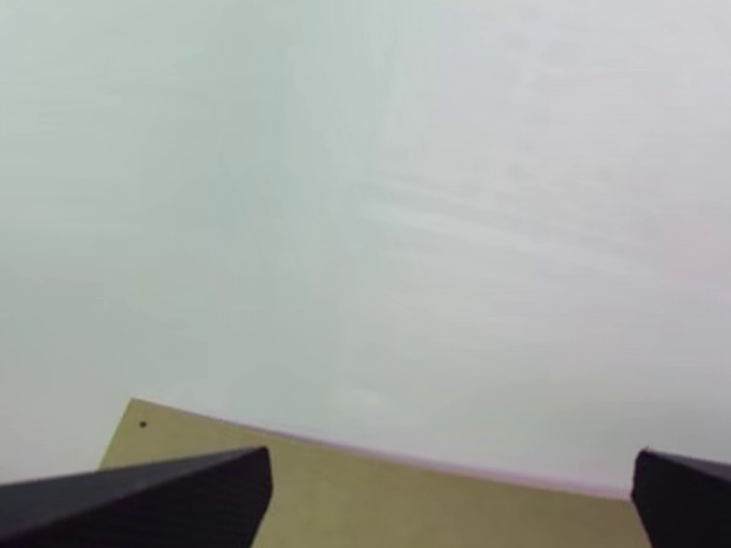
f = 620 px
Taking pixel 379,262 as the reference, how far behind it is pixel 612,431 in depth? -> About 3.0 inches further away.
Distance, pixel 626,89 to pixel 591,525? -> The distance is about 16.4 inches.
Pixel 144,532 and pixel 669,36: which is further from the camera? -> Pixel 669,36 is further away.
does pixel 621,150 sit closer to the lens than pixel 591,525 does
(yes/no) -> Yes.
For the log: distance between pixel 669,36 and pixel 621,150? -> I get 3.4 inches.
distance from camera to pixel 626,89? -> Estimated at 13.9 inches.
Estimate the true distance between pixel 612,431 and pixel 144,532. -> Straight line: 21.4 inches.
